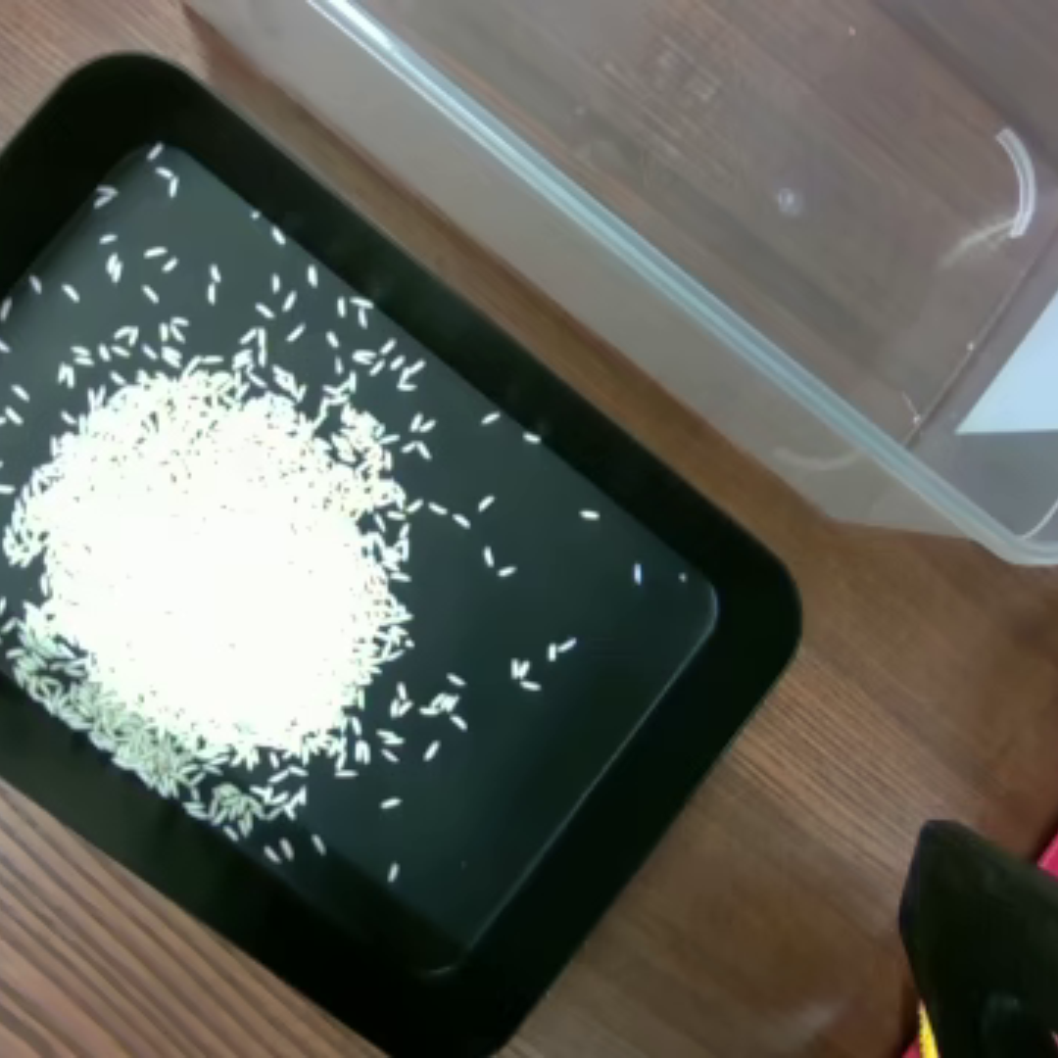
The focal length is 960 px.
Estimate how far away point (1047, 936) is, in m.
0.07
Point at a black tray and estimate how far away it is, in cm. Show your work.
Pixel: (427, 956)
Edges: (66, 822), (473, 312)
Size in the image = √((473 - 66)² + (822 - 312)²) = 652 px
True size ≈ 19.2 cm
Depth = focal length × true size / size in the image = 960 × 19.2 / 652 = 28.3 cm
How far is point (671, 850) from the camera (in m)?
0.33
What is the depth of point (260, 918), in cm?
29.2
